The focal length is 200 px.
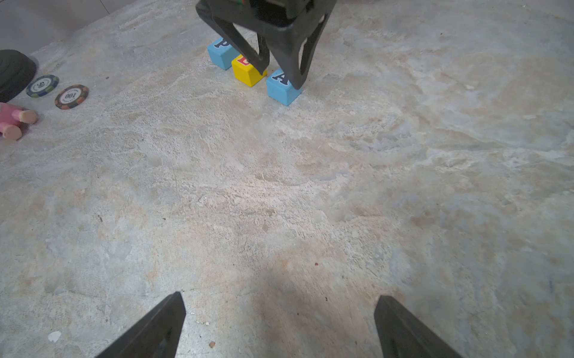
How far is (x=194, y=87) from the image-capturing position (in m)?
0.259

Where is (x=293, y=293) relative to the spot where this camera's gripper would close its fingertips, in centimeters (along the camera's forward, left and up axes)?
(5.0, -1.1, -1.9)

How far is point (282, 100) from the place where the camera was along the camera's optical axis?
0.735 feet

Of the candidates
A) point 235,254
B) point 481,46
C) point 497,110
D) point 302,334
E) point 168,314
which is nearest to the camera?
point 168,314

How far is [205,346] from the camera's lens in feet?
0.446

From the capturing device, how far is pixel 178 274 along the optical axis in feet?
0.522

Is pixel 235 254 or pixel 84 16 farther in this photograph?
pixel 84 16

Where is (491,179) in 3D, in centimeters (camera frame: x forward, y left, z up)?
(16.5, -17.6, 0.8)

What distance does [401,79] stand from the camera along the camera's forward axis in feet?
0.734

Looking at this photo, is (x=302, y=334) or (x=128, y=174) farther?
(x=128, y=174)

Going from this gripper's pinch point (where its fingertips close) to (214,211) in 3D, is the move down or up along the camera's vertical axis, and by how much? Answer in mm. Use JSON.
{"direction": "up", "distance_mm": 32}

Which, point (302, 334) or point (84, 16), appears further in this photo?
point (84, 16)

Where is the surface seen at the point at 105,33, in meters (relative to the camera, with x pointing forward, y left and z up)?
(0.349, 0.298, 0.254)

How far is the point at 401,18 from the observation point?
272mm

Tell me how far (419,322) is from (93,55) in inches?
19.38

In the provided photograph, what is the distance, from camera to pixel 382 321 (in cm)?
9.1

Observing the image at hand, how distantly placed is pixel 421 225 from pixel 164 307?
17.4cm

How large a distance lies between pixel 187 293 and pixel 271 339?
7.0cm

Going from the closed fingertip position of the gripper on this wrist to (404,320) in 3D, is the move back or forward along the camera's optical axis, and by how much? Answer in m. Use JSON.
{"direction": "back", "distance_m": 0.019}

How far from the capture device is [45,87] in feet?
0.946

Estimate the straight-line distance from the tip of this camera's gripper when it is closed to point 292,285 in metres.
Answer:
0.055

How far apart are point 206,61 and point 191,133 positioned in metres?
0.126

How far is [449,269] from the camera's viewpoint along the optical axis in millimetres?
141

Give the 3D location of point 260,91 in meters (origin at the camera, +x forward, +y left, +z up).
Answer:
(0.242, 0.020, 0.110)

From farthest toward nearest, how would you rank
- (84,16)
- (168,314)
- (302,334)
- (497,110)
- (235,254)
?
(84,16), (497,110), (235,254), (302,334), (168,314)

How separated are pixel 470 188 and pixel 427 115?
0.250 feet

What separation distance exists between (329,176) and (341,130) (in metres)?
0.052
